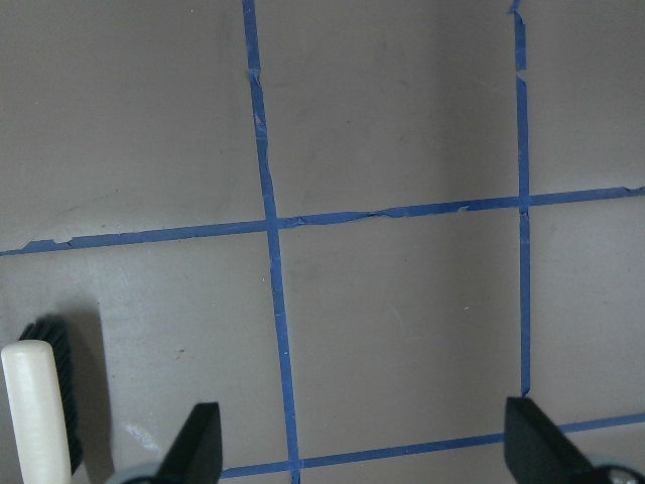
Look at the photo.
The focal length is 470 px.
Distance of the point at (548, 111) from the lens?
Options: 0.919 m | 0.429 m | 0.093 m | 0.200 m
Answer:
0.429 m
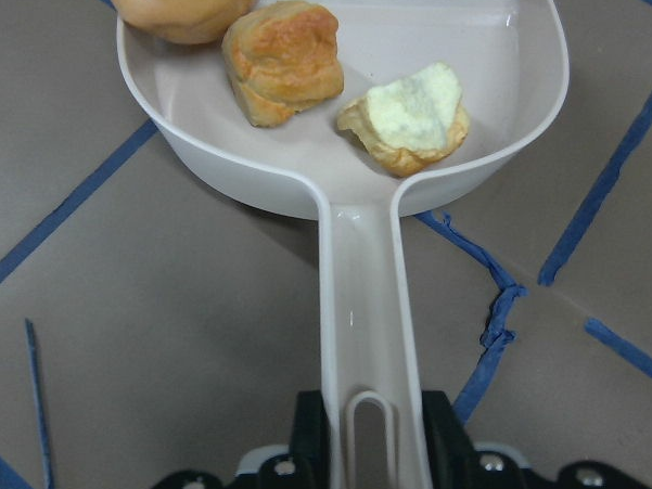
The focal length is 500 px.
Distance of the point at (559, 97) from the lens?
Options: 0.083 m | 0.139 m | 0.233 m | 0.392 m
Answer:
0.233 m
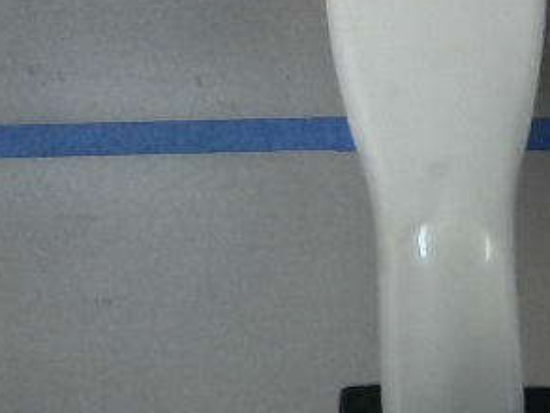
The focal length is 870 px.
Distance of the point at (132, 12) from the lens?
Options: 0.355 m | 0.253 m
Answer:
0.253 m
